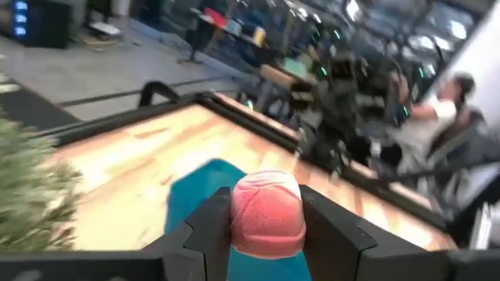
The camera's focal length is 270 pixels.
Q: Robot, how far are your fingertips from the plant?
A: ~10.0 centimetres.
